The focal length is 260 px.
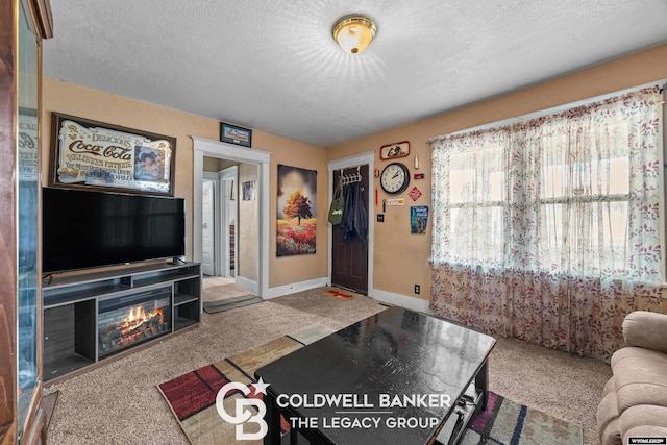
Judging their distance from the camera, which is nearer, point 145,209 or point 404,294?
point 145,209

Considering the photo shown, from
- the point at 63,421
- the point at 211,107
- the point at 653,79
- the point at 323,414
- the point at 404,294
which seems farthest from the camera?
the point at 404,294

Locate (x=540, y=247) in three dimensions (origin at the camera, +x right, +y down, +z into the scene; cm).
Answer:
(191, 23, 240)

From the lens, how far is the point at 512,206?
2543 millimetres

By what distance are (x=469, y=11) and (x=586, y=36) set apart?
0.94m

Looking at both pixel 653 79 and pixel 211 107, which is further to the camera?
pixel 211 107

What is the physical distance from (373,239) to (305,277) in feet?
4.45

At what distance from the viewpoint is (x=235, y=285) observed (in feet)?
14.9

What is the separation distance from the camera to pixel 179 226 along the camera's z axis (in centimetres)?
286

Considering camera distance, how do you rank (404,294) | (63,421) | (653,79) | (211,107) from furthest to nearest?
(404,294) → (211,107) → (653,79) → (63,421)

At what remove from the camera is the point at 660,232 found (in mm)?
1894

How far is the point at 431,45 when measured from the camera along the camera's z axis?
6.22 feet

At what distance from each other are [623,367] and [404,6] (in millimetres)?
2298

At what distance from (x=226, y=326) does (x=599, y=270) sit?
3.46 meters

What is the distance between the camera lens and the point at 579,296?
7.17 feet

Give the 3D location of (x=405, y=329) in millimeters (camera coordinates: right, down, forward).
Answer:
(462, 684, 1654)

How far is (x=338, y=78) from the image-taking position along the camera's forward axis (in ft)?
7.68

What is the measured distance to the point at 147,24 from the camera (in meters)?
1.70

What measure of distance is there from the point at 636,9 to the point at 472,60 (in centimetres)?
88

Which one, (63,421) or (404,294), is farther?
(404,294)

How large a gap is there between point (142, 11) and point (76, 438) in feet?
8.06

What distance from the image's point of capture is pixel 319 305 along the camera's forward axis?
352cm

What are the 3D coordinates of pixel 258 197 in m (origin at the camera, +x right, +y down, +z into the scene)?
(-1.10, -0.37, 3.84)
